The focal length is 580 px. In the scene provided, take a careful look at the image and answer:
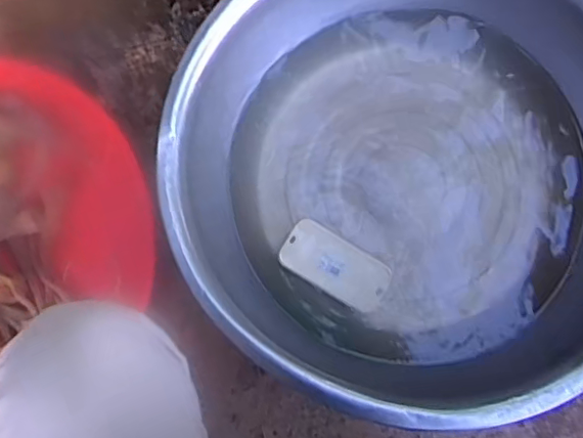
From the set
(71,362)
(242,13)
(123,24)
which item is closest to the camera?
(71,362)

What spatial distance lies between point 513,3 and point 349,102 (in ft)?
0.764

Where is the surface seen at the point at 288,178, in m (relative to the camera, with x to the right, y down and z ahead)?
(-0.003, -0.053, 0.771)

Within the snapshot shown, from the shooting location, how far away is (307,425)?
2.356 ft

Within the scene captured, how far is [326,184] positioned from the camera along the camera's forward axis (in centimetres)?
76.5

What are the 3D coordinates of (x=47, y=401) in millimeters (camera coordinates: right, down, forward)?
(-159, 119, 381)

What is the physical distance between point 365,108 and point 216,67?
0.216 m

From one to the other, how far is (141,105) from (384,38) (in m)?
0.336

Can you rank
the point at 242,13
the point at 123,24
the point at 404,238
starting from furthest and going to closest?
the point at 123,24
the point at 404,238
the point at 242,13

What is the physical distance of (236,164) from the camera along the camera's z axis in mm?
763

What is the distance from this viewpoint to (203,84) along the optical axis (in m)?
0.658

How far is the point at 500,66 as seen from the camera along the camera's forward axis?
2.495 feet

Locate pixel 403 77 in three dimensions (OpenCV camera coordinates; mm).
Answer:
(150, -190, 781)

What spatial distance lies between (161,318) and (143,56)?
0.361 meters

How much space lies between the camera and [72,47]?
2.686ft

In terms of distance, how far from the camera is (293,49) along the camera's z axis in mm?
752

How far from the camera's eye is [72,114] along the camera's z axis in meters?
0.779

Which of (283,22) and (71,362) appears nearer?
(71,362)

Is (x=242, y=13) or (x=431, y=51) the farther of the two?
(x=431, y=51)

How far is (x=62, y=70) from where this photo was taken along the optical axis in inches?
31.57

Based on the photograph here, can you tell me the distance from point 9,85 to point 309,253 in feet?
1.496

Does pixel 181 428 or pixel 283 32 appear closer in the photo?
pixel 181 428
